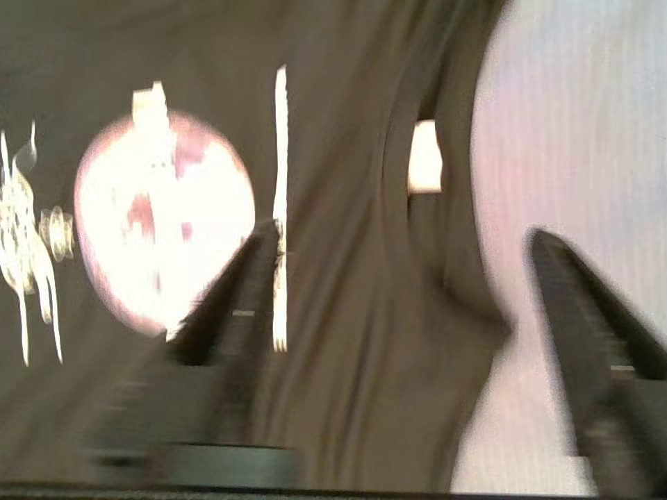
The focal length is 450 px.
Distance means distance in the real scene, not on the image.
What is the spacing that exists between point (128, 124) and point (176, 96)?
37mm

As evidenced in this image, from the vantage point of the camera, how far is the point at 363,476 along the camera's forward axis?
0.899 feet

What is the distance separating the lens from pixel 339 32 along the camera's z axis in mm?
249

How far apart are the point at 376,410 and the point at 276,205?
0.450 feet

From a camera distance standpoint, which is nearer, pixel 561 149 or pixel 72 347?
pixel 561 149

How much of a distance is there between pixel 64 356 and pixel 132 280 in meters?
0.085

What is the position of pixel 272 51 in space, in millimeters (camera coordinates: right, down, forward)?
(-35, -114, 261)

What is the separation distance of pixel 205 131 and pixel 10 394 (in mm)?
238

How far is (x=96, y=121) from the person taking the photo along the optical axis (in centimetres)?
29.4

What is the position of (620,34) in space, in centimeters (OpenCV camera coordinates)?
(14.9, -11.2, 21.9)

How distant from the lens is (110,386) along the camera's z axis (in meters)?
0.316

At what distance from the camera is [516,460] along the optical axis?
0.269 meters

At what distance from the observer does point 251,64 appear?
0.265 meters

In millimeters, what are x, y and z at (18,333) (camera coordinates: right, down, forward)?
(-220, 59, 330)

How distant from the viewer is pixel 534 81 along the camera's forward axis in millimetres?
230

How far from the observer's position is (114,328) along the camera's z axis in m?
0.308

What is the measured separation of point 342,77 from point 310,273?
11.2 centimetres

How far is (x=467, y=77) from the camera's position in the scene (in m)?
0.235

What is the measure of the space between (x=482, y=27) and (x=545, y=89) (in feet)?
0.154
